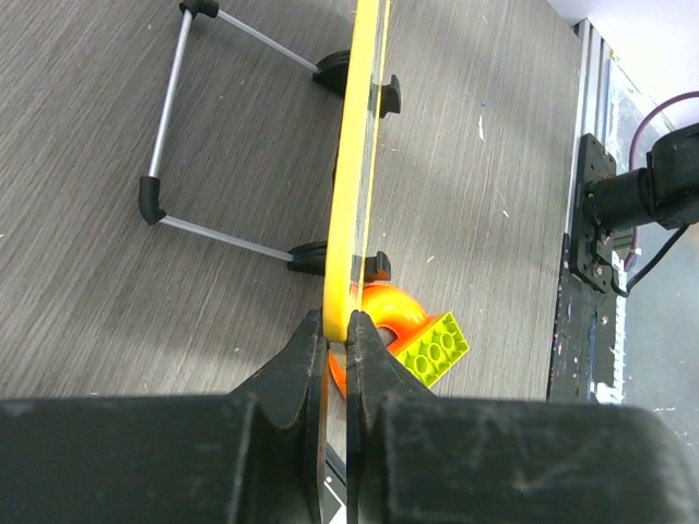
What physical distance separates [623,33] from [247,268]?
0.701m

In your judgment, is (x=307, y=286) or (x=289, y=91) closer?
(x=307, y=286)

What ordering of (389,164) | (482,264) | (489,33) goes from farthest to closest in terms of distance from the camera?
1. (489,33)
2. (482,264)
3. (389,164)

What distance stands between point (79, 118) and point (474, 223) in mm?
322

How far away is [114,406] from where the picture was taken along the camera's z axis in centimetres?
3.4

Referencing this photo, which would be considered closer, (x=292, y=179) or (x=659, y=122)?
(x=292, y=179)

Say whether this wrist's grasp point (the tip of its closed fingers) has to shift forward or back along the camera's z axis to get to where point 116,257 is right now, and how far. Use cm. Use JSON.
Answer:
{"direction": "forward", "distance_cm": 10.1}

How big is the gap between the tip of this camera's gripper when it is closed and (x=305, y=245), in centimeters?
16.9

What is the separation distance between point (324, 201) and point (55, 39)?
0.607 ft

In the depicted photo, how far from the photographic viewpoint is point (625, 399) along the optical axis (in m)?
0.527

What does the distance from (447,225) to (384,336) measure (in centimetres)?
12.8

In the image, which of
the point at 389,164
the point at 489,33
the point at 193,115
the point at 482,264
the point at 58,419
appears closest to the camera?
the point at 58,419

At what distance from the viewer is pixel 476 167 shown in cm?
45.7

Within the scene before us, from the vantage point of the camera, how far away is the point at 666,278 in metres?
0.660

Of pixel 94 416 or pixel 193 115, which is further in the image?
pixel 193 115

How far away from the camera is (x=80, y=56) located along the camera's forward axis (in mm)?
260

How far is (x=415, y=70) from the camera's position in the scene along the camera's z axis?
0.431 m

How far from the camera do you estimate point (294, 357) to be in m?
0.100

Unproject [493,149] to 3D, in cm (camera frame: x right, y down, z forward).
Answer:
(14.5, -11.4, 48.0)

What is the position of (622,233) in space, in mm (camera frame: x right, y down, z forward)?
(345, -37, 600)

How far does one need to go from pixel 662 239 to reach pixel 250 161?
63.3 centimetres

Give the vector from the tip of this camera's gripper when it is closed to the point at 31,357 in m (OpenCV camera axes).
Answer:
(-0.146, 0.027, 0.070)

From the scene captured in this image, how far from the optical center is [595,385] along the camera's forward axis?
19.58 inches

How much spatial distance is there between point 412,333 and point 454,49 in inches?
11.99

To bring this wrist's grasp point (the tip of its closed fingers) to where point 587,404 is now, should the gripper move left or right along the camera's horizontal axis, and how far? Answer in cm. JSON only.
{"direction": "right", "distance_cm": 2.2}

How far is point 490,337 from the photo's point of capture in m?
0.417

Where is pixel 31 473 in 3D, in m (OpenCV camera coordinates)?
(-0.021, 0.014, 0.031)
